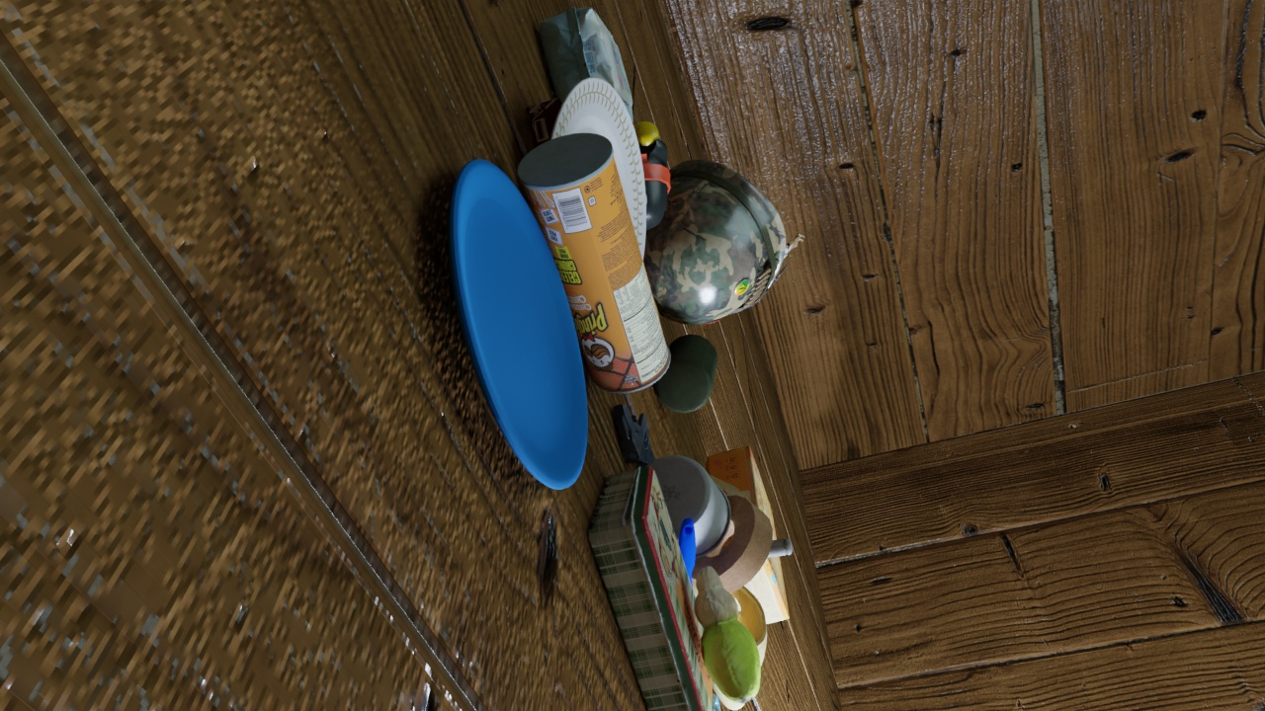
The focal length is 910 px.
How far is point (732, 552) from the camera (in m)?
0.872
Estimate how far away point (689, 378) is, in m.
1.155
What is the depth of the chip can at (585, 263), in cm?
75.0
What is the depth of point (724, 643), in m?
0.748
